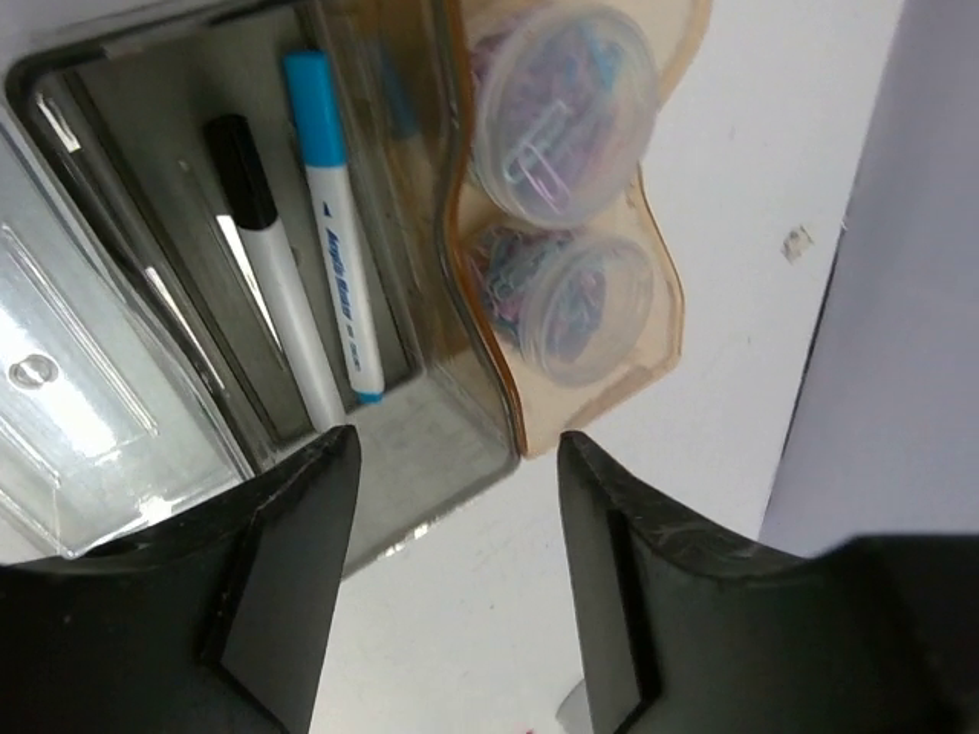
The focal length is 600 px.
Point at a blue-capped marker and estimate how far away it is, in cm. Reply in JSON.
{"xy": [308, 68], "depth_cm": 16.3}
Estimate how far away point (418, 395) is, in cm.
24.8
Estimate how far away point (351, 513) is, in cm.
14.5
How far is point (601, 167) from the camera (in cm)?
18.0
